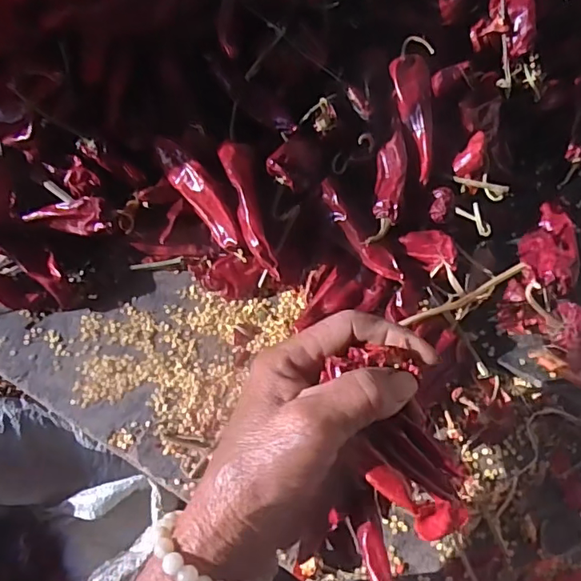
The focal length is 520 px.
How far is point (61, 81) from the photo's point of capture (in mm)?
380

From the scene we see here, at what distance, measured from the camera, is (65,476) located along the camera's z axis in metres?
0.52

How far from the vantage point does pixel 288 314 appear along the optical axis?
1.298ft

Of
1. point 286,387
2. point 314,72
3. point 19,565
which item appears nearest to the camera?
point 286,387

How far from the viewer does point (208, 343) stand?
38.5 cm

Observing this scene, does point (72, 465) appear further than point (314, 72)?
Yes

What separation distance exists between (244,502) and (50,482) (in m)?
0.38

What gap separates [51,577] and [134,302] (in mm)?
295

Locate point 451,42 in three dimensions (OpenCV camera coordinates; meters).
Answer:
(0.125, -0.193, 0.406)

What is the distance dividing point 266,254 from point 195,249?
8.5 centimetres

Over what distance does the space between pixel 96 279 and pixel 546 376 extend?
34.0 centimetres

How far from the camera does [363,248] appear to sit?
0.36 meters

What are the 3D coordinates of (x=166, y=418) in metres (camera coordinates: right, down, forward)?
(-0.084, 0.088, 0.356)

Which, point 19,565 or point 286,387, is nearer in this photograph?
point 286,387

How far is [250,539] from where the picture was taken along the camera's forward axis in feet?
0.73

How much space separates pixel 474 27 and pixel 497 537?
0.37m

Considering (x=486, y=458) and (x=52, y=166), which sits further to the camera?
(x=52, y=166)

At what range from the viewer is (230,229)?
1.214 feet

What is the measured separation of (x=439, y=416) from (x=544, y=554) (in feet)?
0.32

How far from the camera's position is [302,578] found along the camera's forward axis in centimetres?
31.3

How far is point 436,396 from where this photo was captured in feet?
1.17

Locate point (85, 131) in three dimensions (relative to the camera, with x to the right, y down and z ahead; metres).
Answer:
(-0.150, -0.116, 0.381)

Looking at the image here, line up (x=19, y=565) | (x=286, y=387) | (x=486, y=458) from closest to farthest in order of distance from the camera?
1. (x=286, y=387)
2. (x=486, y=458)
3. (x=19, y=565)
